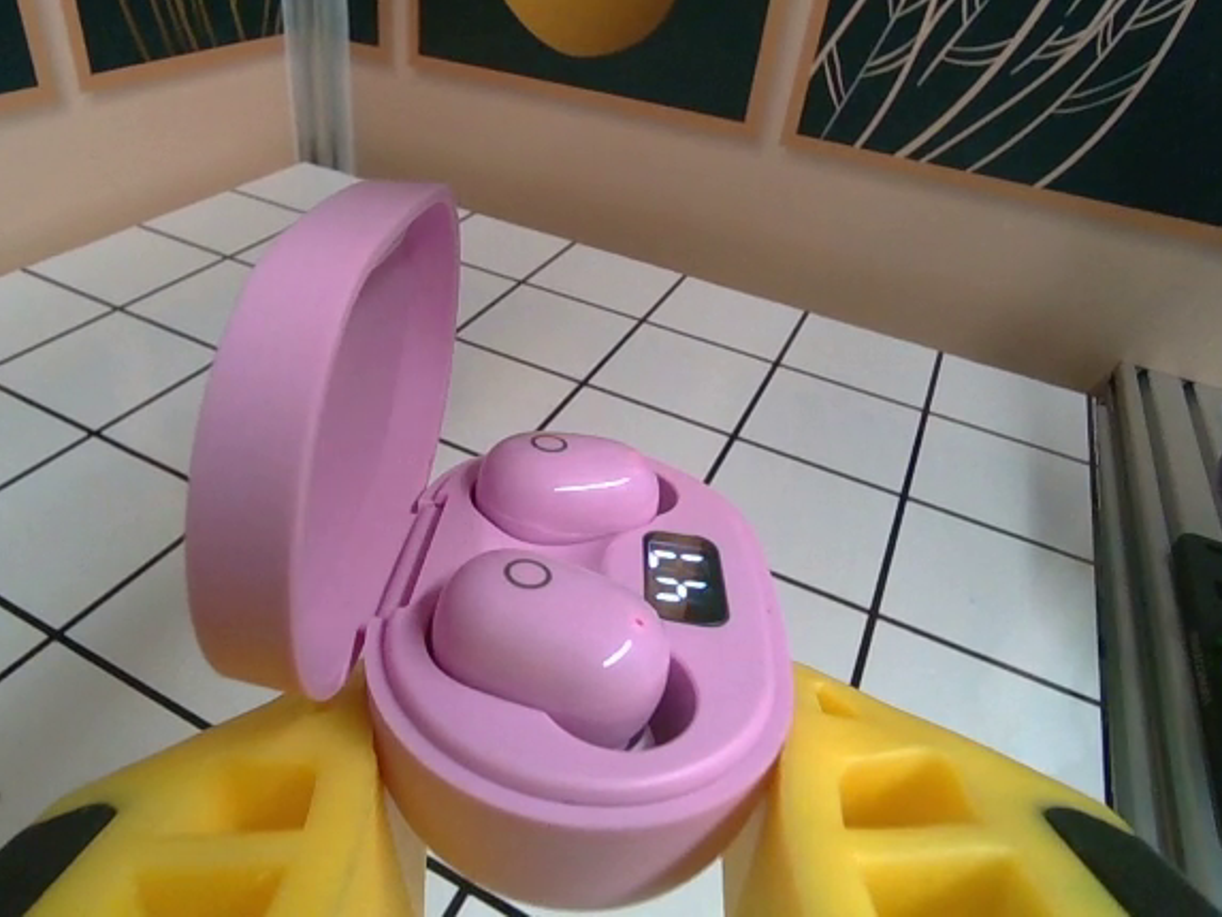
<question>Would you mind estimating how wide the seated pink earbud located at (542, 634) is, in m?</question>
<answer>0.013 metres</answer>
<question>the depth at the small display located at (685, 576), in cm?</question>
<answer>8.7 centimetres from the camera.</answer>
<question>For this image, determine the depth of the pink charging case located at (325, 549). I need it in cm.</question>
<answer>About 8.1 centimetres from the camera.</answer>
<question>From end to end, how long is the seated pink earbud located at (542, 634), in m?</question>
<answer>Best guess, 0.020 metres.</answer>
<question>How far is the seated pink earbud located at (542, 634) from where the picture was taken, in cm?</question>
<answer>The depth is 6.9 centimetres.</answer>
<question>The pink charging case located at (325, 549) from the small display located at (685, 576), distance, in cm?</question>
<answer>My estimate is 3.6 centimetres.</answer>
